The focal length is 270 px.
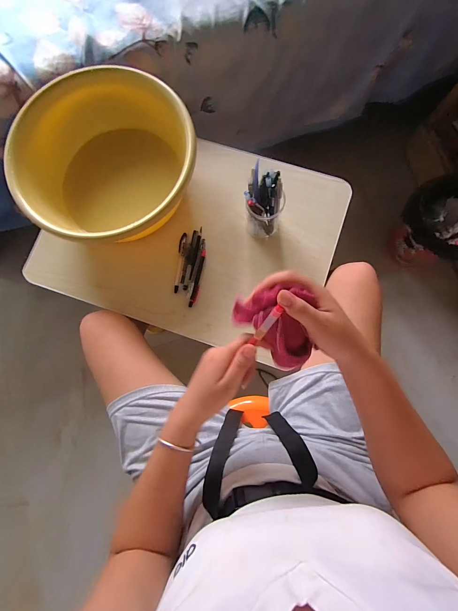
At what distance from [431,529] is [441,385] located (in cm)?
94.4

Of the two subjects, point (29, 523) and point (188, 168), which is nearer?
point (188, 168)

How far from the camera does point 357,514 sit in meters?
0.245

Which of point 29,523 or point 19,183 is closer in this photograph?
point 19,183

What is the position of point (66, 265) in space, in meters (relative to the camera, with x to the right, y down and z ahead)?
(-0.393, -0.097, 0.651)

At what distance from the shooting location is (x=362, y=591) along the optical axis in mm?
191

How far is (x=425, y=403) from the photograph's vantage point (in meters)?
1.050

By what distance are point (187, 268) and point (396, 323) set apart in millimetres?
910

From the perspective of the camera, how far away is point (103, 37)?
0.586m

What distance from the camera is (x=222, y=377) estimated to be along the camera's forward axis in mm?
309

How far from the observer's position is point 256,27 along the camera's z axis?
611mm

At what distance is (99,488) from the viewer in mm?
1002

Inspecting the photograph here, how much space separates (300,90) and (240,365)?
924mm

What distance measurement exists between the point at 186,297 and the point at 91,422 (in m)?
0.705

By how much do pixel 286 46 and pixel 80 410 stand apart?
1.287 m

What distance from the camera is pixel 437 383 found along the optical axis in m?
1.030

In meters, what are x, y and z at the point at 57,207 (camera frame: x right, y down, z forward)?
(-0.402, -0.229, 0.631)

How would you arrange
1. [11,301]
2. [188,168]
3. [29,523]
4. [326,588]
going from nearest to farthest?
[326,588], [188,168], [29,523], [11,301]

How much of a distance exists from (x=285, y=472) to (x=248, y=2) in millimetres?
921

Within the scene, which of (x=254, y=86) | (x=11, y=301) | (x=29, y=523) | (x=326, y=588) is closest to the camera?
(x=326, y=588)

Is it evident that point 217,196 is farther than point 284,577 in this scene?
Yes

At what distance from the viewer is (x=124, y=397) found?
50.3cm

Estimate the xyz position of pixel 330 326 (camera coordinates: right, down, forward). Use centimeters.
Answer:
(10.3, 2.1, 27.3)
